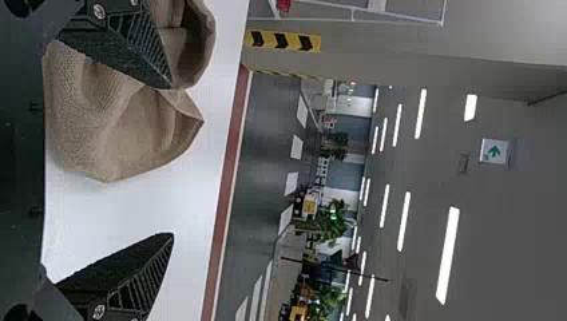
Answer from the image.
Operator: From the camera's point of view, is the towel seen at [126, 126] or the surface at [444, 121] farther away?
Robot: The surface at [444, 121]
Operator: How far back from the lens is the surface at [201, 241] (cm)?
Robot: 58 centimetres
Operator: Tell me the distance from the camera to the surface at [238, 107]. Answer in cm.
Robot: 300 centimetres
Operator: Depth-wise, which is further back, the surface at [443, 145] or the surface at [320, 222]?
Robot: The surface at [320, 222]
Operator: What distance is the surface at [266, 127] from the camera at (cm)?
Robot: 429 centimetres
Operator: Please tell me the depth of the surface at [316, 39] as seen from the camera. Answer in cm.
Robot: 216 centimetres
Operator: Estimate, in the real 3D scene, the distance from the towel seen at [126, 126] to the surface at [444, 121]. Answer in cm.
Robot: 543 centimetres
